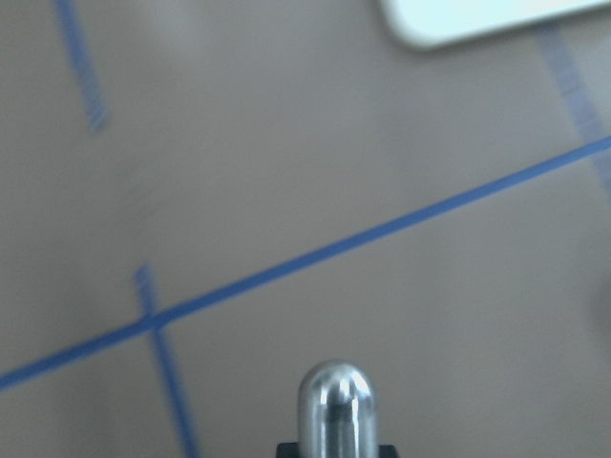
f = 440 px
What's the 3D distance the point at (364,328) to the point at (121,137)?
Answer:
Approx. 9.3 inches
What is the depth value of the point at (214,202)?
Answer:
Approx. 13.4 inches
depth from camera for the point at (364,328)
Answer:
Approx. 13.5 inches
Determine whether the point at (347,153) is located at a distance greater than 30 inches from the camera. Return a boolean.
Answer:
False
Depth to the point at (88,88), please.
Answer:
Approx. 13.5 inches
Tell me if the point at (121,137) is nearer to the camera than 6 inches. Return a boolean.
Answer:
False
i need the depth for the point at (150,181)
Answer:
Approx. 13.3 inches
How far are the point at (214,202) and the point at (150,181) from each other?
Answer:
Approx. 2.0 inches
